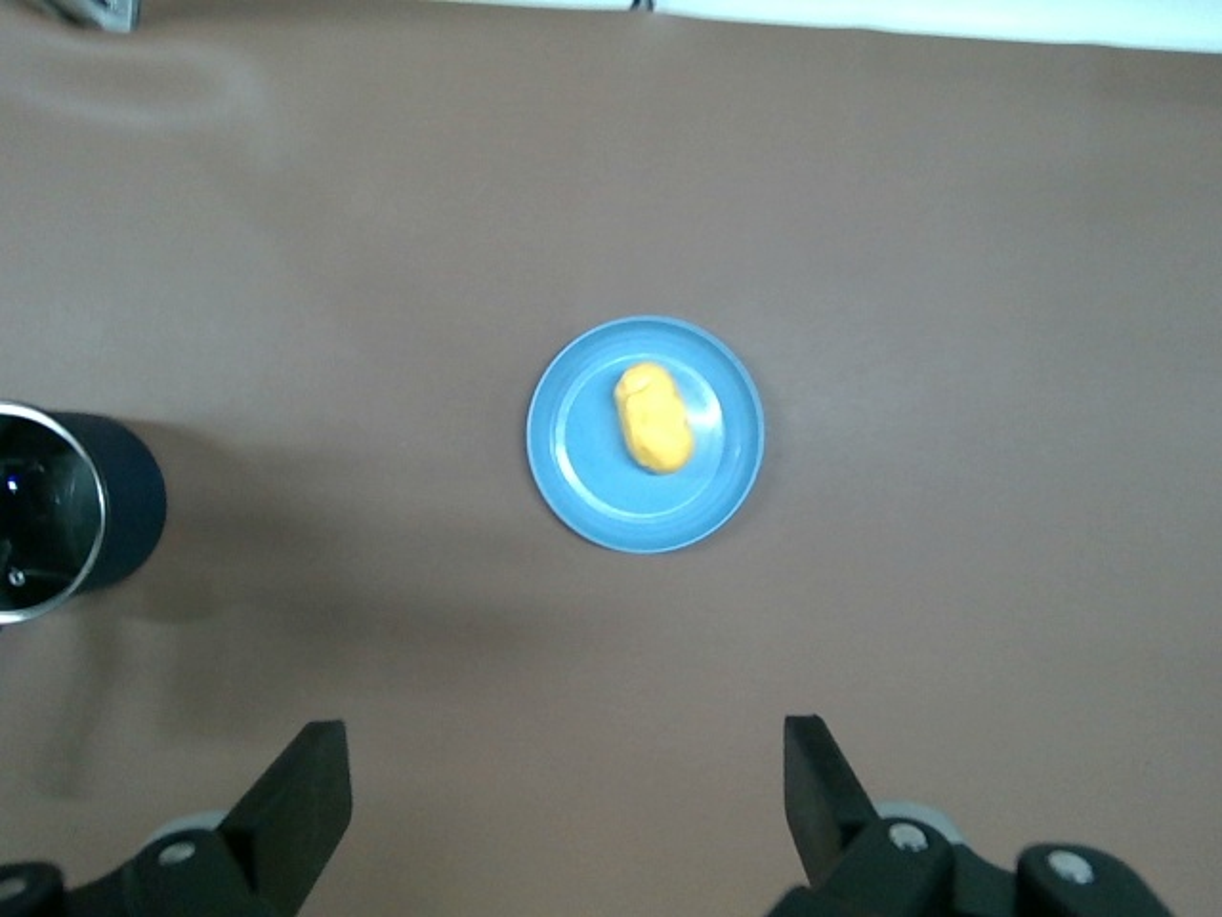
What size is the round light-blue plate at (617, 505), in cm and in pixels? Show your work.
Actual span ≈ 19.8 cm
Edges: (527, 435), (764, 435)
Apparent span = 764 − 527 = 237 px
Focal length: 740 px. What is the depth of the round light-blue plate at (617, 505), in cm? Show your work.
Depth = focal length × actual span ÷ apparent span = 740 × 19.8 ÷ 237 = 61.8 cm
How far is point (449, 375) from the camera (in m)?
0.644
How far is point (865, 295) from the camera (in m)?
0.634
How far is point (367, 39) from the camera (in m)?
0.641
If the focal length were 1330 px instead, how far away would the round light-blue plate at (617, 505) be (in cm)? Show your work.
Depth = focal length × actual span ÷ apparent span = 1330 × 19.8 ÷ 237 = 111.1 cm
